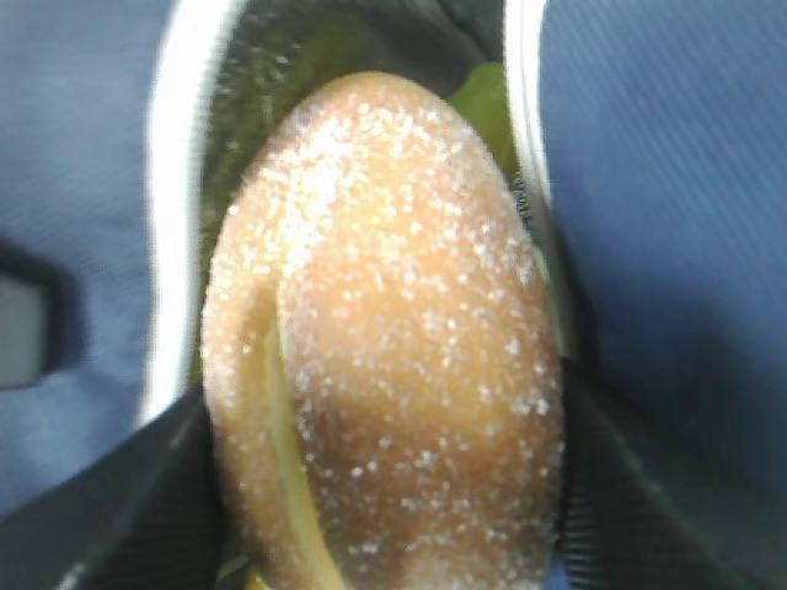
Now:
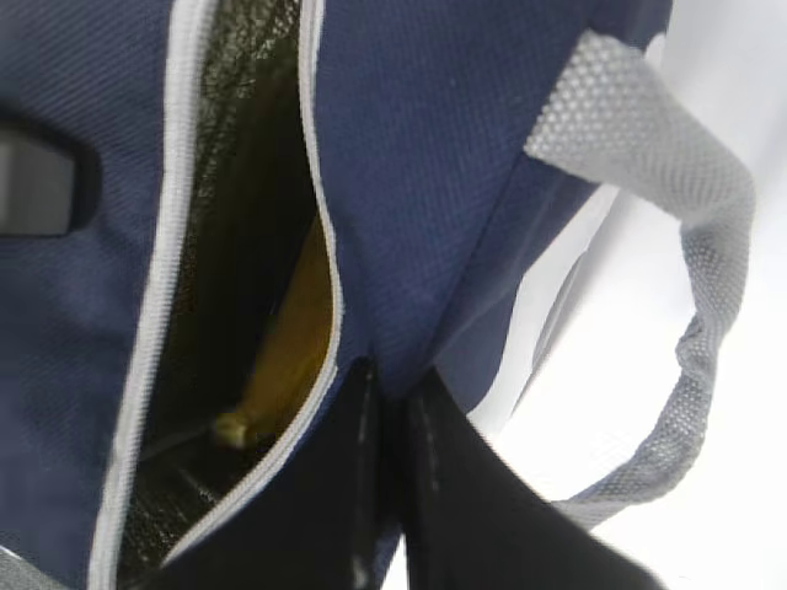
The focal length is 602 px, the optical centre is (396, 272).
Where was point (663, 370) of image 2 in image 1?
out of view
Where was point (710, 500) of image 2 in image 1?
out of view
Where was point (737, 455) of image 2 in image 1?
out of view
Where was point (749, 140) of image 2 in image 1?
out of view
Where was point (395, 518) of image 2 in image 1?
on the gripper
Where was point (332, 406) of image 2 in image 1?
on the gripper
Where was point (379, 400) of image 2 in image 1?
on the gripper
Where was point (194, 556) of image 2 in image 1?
on the gripper
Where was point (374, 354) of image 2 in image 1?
moved
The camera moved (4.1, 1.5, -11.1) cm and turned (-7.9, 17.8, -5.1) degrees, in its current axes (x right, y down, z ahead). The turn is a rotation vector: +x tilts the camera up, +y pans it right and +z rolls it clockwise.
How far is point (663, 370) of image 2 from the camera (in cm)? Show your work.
In image 1: out of view, so can't triangulate
Depth ~ 30.4 cm
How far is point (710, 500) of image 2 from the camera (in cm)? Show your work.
In image 1: out of view, so can't triangulate
Depth ~ 29.5 cm
